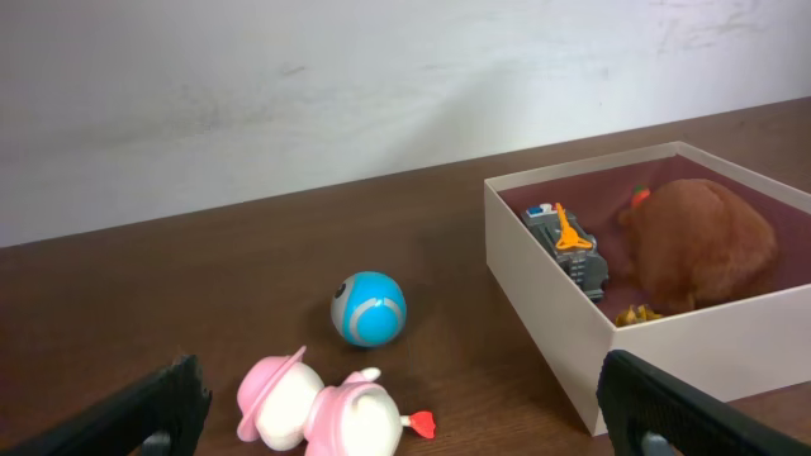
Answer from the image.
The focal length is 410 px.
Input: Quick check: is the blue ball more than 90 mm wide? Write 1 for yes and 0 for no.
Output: 0
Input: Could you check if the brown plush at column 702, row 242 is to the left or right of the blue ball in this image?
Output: right
